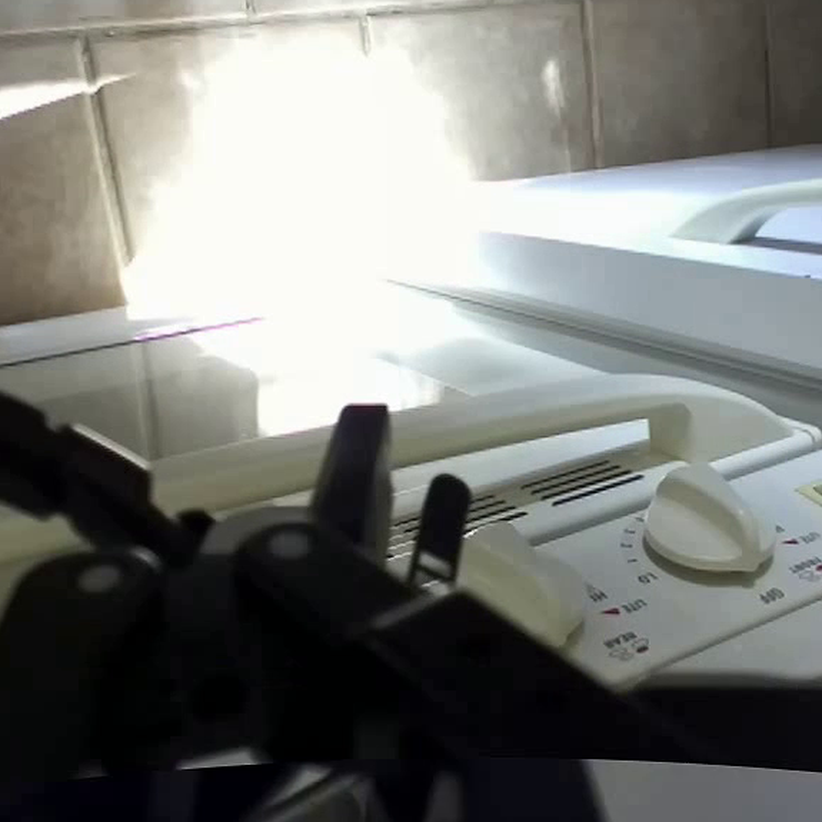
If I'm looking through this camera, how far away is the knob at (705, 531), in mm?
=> 396 millimeters
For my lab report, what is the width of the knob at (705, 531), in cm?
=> 4.8 centimeters
